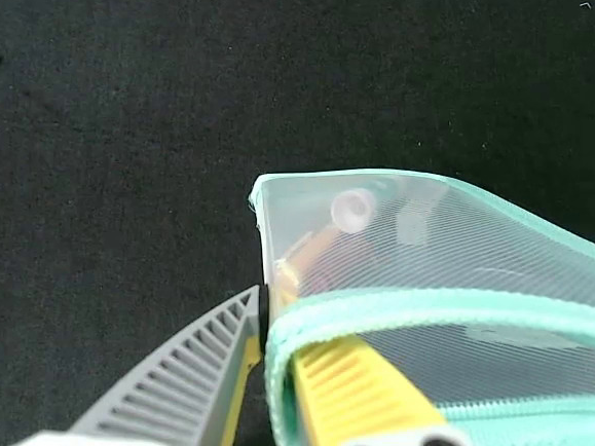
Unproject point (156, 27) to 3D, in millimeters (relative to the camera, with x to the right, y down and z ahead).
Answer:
(-86, -120, 286)

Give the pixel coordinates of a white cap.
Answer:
[354, 207]

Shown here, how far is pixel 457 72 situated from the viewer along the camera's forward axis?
305 millimetres

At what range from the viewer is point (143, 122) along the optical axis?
284mm

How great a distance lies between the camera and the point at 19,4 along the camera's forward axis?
0.279 meters

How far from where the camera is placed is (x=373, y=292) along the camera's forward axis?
0.113 metres

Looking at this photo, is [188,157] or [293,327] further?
[188,157]

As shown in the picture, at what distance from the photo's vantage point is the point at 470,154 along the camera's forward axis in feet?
1.002

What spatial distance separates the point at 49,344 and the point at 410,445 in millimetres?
264

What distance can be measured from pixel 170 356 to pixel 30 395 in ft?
0.748

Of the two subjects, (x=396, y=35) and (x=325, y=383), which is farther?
(x=396, y=35)

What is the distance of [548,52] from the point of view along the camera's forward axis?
0.312 metres

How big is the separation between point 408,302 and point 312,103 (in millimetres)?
209

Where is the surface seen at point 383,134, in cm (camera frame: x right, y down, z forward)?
(5.5, -5.7, 29.9)

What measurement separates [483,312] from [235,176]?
0.672 ft

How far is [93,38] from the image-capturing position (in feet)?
0.926

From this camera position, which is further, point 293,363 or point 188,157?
point 188,157

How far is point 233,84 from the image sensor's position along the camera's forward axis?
29.0 centimetres
